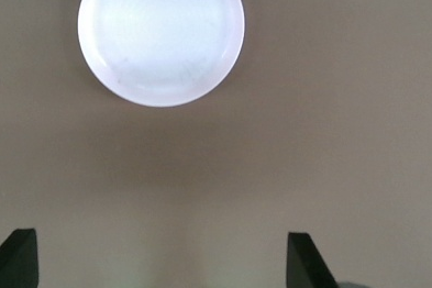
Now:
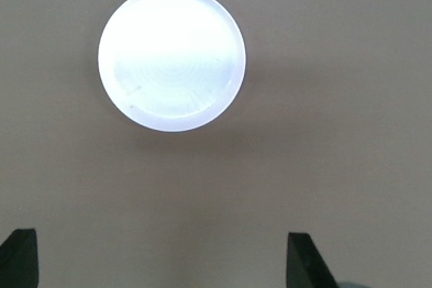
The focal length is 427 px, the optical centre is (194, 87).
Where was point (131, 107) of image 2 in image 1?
[118, 82]
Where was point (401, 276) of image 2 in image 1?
[394, 226]
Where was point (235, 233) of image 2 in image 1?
[233, 200]
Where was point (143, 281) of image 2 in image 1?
[140, 252]
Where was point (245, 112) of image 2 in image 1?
[243, 79]
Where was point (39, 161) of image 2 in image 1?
[19, 143]
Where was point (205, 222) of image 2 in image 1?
[202, 192]
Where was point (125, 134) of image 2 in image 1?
[113, 110]
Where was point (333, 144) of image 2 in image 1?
[334, 107]
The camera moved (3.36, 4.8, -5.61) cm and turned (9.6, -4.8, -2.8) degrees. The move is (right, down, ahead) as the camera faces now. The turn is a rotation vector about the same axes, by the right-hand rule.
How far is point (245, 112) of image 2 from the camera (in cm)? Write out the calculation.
Same point in image 1: (243, 79)
Lens distortion: small
Corrected for the turn = (243, 79) rotated by (-9.6, 4.8, 2.8) degrees = (279, 155)
Parallax in y = 155 - 112 = 43 px
Pixels from centre = 155 - 87 = 68 px
Depth = (focal length * move down - pixels from centre * move ahead) / parallax = (427 * 4.8 - 68 * (-5.61)) / 43 = (2049.6 - (-381.48)) / 43 = 2431.08 / 43 = 56.5 cm
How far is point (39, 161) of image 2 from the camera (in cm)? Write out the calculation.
Same point in image 1: (19, 143)
Lens distortion: small
Corrected for the turn = (19, 143) rotated by (-9.6, 4.8, 2.8) degrees = (50, 207)
Parallax in y = 207 - 161 = 46 px
Pixels from centre = 207 - 87 = 120 px
Depth = (focal length * move down - pixels from centre * move ahead) / parallax = (427 * 4.8 - 120 * (-5.61)) / 46 = (2049.6 - (-673.2)) / 46 = 2722.8 / 46 = 59.2 cm
